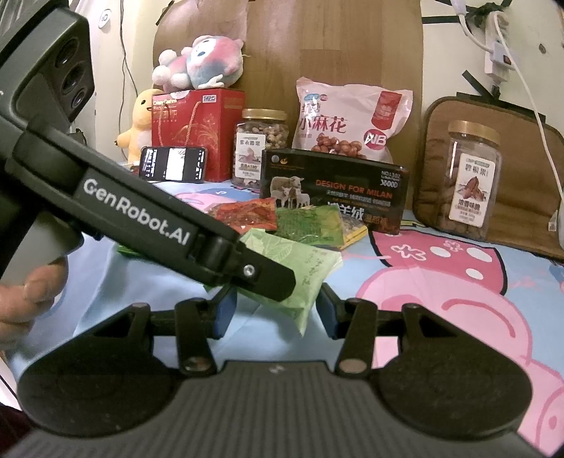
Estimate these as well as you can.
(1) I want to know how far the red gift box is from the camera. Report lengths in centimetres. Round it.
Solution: 50
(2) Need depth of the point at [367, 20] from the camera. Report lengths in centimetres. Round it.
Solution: 40
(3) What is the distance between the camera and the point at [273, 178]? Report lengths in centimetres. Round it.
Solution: 36
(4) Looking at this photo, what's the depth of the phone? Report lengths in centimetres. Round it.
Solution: 52
